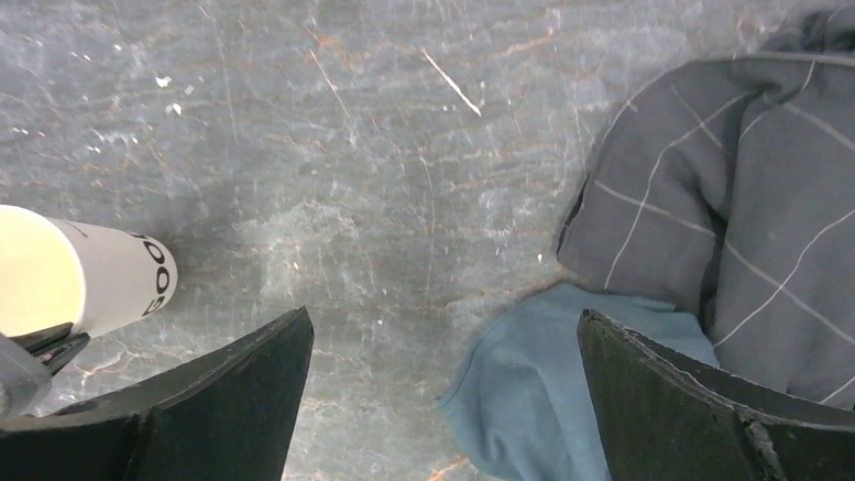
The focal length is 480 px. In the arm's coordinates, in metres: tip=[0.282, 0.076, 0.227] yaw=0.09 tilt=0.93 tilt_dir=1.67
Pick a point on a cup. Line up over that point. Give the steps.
Cup: at (79, 274)
Spot straight below the gripper: (452, 299)
Gap right in the picture ≈ -0.194 m
Gap up in the picture ≈ 0.018 m
Picture right, in the arm's axes = (cos(yaw), sin(yaw)) = (cos(0.09), sin(0.09)) = (0.996, 0.090)
Picture up, in the arm's axes = (-sin(yaw), cos(yaw)) = (-0.090, 0.996)
Move = gap right × picture right + gap up × picture up = -0.194 × (0.996, 0.090) + 0.018 × (-0.090, 0.996) = (-0.195, 0.000) m
New position = tip + move = (0.282, 0.076) + (-0.195, 0.000) = (0.087, 0.076) m
Distance to move = √((-0.195)² + 0.000²) = 0.195 m
Lined up already (within 0.02 m)? 0.195 ≥ 0.02, so no
